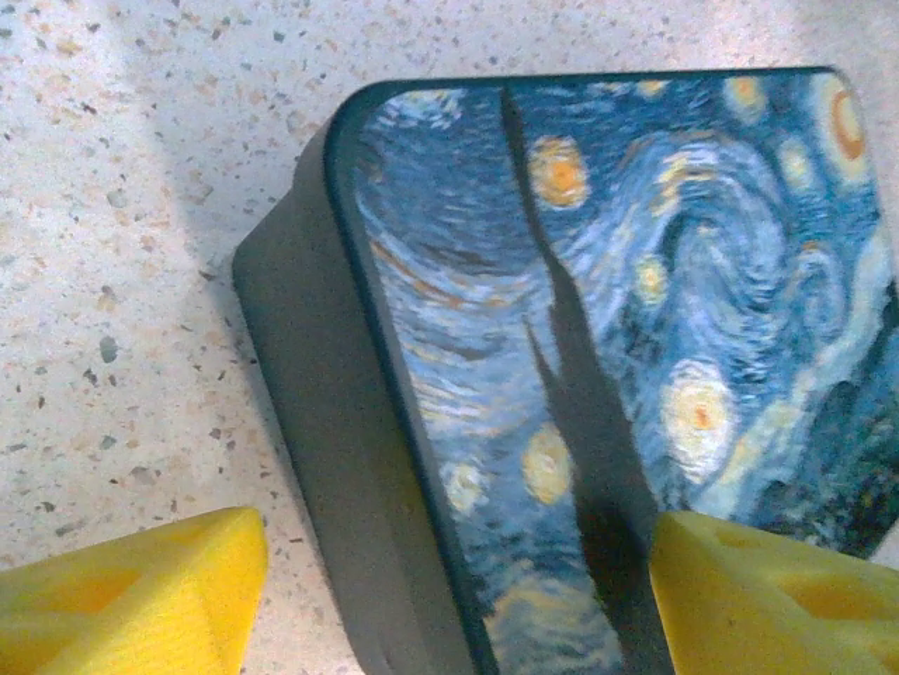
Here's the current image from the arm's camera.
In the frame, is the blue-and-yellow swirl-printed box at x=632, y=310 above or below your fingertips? The blue-and-yellow swirl-printed box at x=632, y=310 appears above the fingertips in the frame.
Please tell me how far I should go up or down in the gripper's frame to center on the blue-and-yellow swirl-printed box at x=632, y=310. Move the gripper 3.2 cm up.
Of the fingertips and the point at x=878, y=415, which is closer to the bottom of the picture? The fingertips are nearer the bottom of the picture than the point at x=878, y=415.
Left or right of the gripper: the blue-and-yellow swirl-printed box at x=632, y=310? Right.
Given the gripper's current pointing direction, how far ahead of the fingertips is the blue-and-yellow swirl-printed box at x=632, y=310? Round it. About 1 inch.
